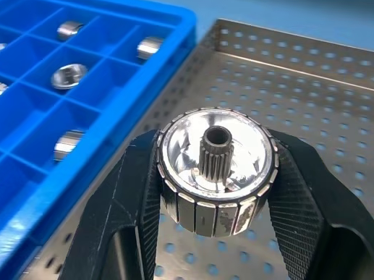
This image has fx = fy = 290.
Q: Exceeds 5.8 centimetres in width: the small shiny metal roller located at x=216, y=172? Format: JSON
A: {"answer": false}
